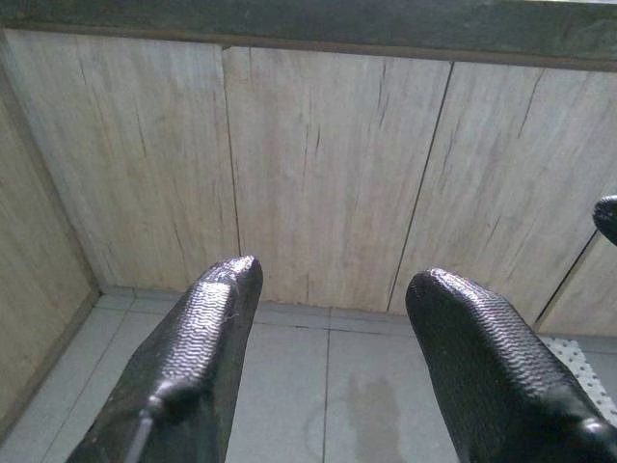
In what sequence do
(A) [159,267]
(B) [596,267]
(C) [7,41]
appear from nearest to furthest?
1. (C) [7,41]
2. (B) [596,267]
3. (A) [159,267]

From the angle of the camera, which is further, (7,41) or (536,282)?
(536,282)

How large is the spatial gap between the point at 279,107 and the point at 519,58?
1.371ft

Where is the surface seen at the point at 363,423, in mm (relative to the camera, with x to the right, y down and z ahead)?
(118, 441, 885)

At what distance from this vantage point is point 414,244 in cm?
92.6

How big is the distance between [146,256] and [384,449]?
0.746 meters

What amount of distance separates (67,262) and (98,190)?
22.6 cm

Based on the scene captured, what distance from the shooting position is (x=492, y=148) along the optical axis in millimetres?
753

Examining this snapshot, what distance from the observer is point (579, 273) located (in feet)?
3.055

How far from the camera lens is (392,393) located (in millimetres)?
939

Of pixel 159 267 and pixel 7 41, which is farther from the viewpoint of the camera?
pixel 159 267

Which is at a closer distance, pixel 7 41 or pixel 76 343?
pixel 7 41

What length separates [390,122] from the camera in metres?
0.737

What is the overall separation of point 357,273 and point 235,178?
0.390m

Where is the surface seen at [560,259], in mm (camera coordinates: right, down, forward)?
(586, 70, 917)

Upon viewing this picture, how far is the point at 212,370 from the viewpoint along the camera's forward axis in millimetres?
61

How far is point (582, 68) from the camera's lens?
646mm

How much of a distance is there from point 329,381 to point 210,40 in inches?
30.75

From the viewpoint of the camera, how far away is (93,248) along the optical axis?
1031 millimetres

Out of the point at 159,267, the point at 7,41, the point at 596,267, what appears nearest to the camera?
the point at 7,41

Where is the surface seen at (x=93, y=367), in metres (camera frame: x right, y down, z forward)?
(-0.547, 0.342, 0.970)

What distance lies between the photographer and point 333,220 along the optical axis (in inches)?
35.47

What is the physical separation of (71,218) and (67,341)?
32.6 cm
